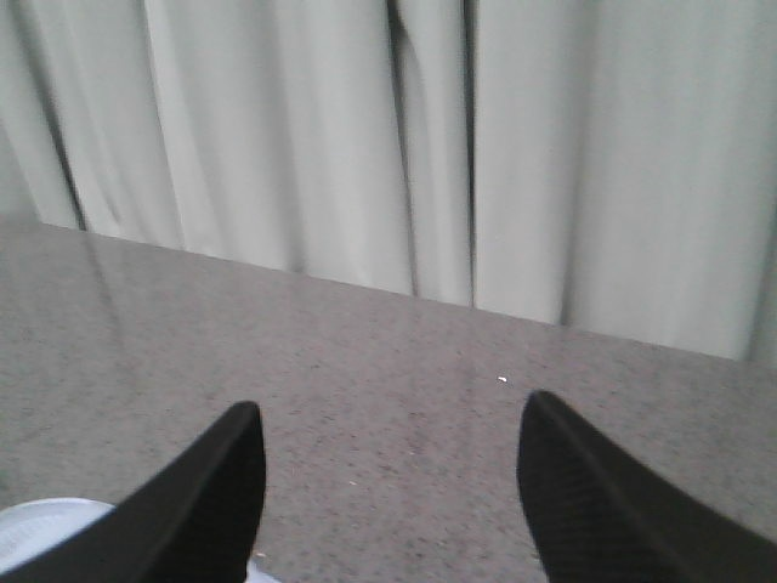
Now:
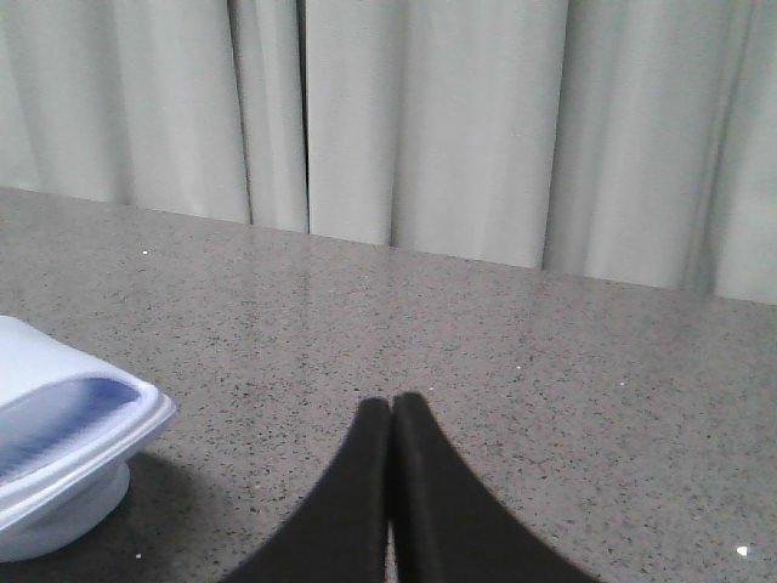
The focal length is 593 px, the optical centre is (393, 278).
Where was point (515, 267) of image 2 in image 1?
[715, 359]
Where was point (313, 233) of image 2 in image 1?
[480, 308]
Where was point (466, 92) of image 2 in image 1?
[654, 165]
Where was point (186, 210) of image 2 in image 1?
[352, 279]
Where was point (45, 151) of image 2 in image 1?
[227, 224]
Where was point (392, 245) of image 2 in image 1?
[565, 324]
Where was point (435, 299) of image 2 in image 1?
[619, 412]
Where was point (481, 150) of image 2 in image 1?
[672, 228]
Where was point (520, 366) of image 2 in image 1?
hidden
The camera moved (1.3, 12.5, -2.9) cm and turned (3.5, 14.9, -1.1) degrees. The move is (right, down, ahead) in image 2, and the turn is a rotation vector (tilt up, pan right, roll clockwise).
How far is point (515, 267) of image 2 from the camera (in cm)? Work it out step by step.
Same point in image 1: (715, 359)
Lens distortion: small
With the camera's turn undone = (715, 359) rotated by (-3.5, -14.9, 1.1) degrees = (537, 391)
Shift in y = 391 − 267 = 124 px
Pixels from centre = 391 − 278 = 113 px
Depth = (focal length × move down − pixels from centre × move ahead) ÷ shift = (593 × 12.5 − 113 × (-2.9)) ÷ 124 = (7412.5 − (-327.7)) ÷ 124 = 7740.2 ÷ 124 = 62.4 cm
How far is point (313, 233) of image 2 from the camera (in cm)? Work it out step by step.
Same point in image 1: (480, 308)
Lens distortion: small
With the camera's turn undone = (480, 308) rotated by (-3.5, -14.9, 1.1) degrees = (324, 345)
Shift in y = 345 − 233 = 112 px
Pixels from centre = 345 − 278 = 67 px
Depth = (focal length × move down − pixels from centre × move ahead) ÷ shift = (593 × 12.5 − 67 × (-2.9)) ÷ 112 = (7412.5 − (-194.3)) ÷ 112 = 7606.8 ÷ 112 = 67.9 cm
